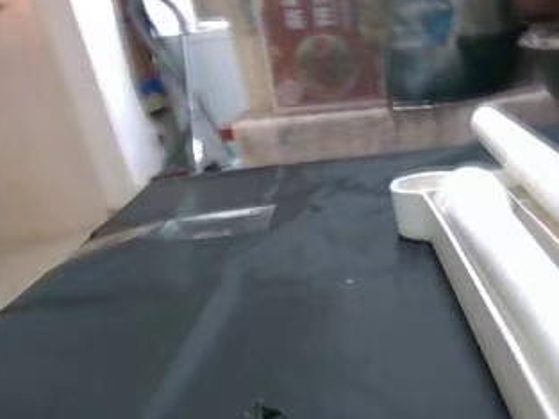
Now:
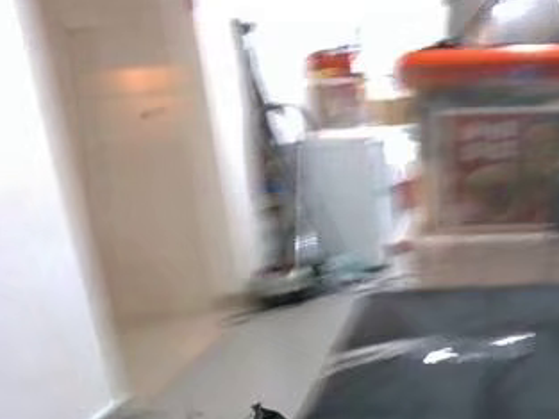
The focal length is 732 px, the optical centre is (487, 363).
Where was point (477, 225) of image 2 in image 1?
[313, 104]
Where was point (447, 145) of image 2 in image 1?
[270, 12]
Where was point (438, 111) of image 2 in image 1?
out of view
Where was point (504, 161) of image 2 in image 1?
[332, 28]
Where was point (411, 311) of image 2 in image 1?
[191, 192]
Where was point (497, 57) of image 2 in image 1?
out of view
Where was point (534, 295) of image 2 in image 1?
[329, 167]
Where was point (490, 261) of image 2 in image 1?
[328, 141]
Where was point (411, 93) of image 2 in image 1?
out of view
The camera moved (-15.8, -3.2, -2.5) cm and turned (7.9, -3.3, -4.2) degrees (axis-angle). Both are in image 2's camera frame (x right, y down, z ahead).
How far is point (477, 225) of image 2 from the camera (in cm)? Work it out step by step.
Match in image 1: (313, 104)
Lens distortion: small
Without the rotation = (313, 104) rotated by (-7.9, 3.3, 4.2) degrees = (378, 205)
Shift in x = 378 - 477 = -99 px
Pixels from centre = 378 - 487 = -109 px
Depth = (focal length × move right - pixels from centre × move ahead) / shift = (732 × (-15.8) - (-109) × (-2.5)) / (-99) = (-11565.6 - 272.5) / (-99) = -11838.1 / (-99) = 119.6 cm
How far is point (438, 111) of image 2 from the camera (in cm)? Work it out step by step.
Match in image 1: out of view, so can't triangulate
Depth by eye ≈ 113.9 cm
